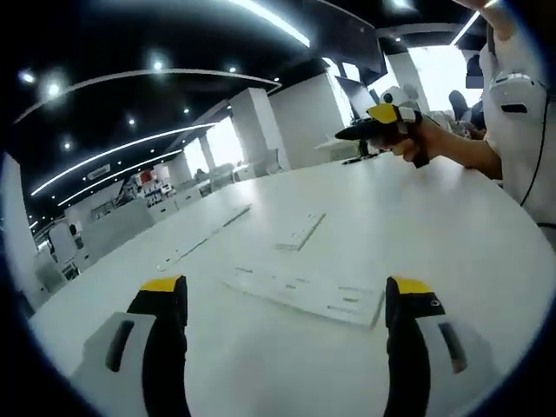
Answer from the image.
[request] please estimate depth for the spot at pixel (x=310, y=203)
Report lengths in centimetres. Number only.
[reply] 38.0
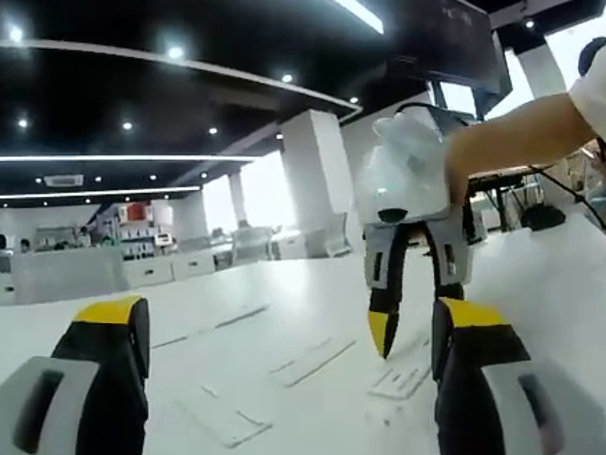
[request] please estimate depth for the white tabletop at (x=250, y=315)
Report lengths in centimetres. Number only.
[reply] 49.6
